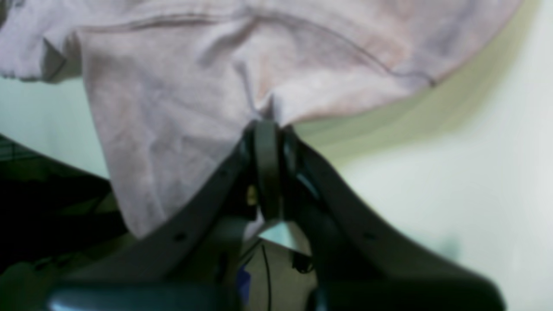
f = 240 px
camera to the point at (218, 186) distance pls
(in centimetres) Answer in JSON.
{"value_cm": 7.9}

What's the depth of the point at (348, 204) in this frame? (in centimetres) Answer in JSON.
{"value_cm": 7.0}

Range to the point at (549, 290)? (in centimetres) Answer in JSON.
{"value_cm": 12.0}

How far is the point at (399, 273) from me, looking through this camera? (in centimetres) Answer in JSON.
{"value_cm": 4.9}

depth from camera for the point at (188, 214)
(in centimetres) Answer in JSON.
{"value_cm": 6.7}

What's the distance from my viewpoint to the point at (374, 226)? (in centimetres) Answer in JSON.
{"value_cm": 6.2}

What's the distance between the point at (138, 273) and the point at (188, 214)? (in centimetres) Answer in JSON.
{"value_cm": 2.0}

From the camera, how far is the point at (138, 273)? (in centimetres) Answer in JSON.
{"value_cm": 4.9}

